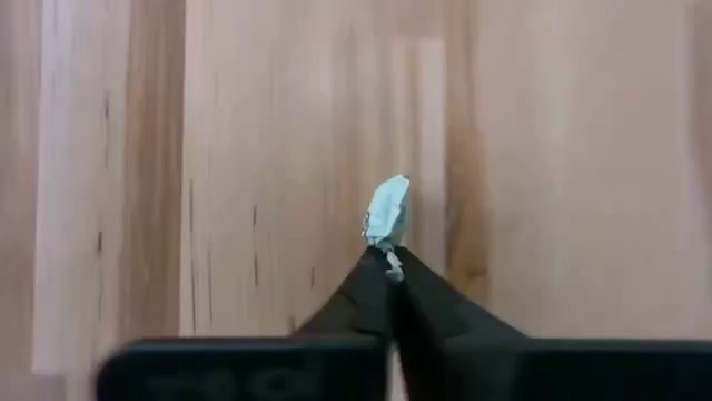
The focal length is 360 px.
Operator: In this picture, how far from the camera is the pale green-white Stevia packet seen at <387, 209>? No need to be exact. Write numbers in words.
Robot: four inches
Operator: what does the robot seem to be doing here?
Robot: It looks like it's picking up or holding a small, pale crumpled packet with its gripper.
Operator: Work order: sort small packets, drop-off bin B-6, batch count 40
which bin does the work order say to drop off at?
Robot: The work order says bin B-6.
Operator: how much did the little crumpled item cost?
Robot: Can't tell from a photo.
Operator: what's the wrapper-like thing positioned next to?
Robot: It's right at the tips of the black gripper fingers, above the wooden surface.
